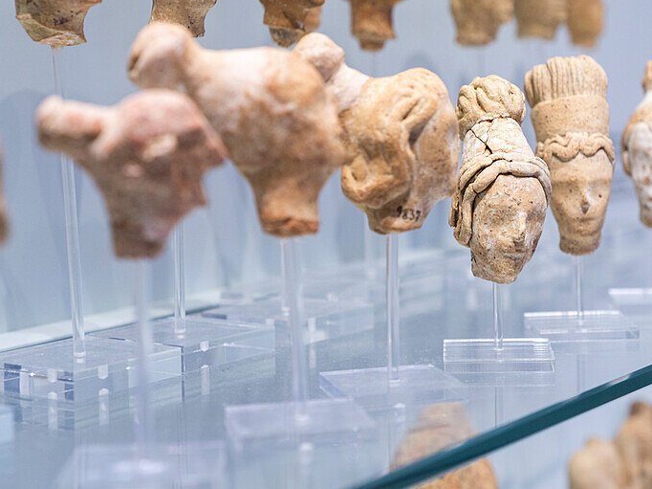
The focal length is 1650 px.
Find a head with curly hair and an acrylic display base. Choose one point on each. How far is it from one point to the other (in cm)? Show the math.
Head with curly hair: at (575, 145), depth ≈ 54.8 cm
Acrylic display base: at (70, 371), depth ≈ 50.6 cm
Offset across the image ≈ 17.2 cm
Depth offset = 54.8 − 50.6 = 4.2 cm
Straight-line distance = √(offset across the image² + depth offset²) = √(17.2² + 4.2²) = 17.7 cm
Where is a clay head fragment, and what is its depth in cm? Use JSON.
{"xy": [254, 116], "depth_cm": 44.0}
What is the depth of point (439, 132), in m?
0.49
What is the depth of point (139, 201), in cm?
41.7
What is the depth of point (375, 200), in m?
0.48
